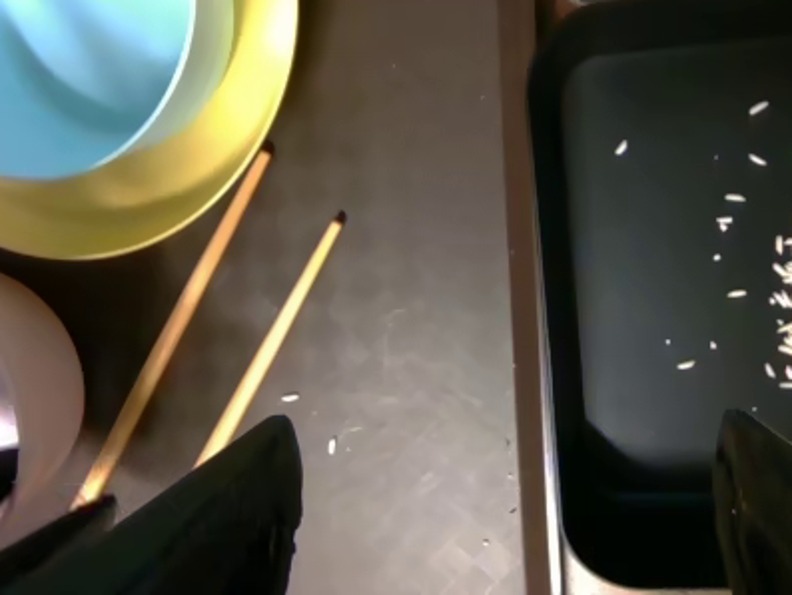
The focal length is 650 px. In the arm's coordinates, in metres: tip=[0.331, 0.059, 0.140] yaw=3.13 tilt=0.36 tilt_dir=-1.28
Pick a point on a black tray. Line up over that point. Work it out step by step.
Black tray: pixel (653, 68)
Spot straight below the gripper: (538, 301)
Error right in the image ≈ 0.038 m
Error up in the image ≈ 0.080 m
Image right, in the arm's axes = (cos(yaw), sin(yaw)) = (cos(3.13), sin(3.13)) = (-1.000, 0.012)
Image up, in the arm's axes = (-sin(yaw), cos(yaw)) = (-0.012, -1.000)
Move = error right × image right + error up × image up = 0.038 × (-1.000, 0.012) + 0.080 × (-0.012, -1.000) = (-0.039, -0.080) m
New position = tip + move = (0.331, 0.059) + (-0.039, -0.080) = (0.292, -0.021) m
Length of the move = √((-0.039)² + (-0.080)²) = 0.089 m
Lined up to begin with (within 0.02 m)? 0.089 ≥ 0.02, so no
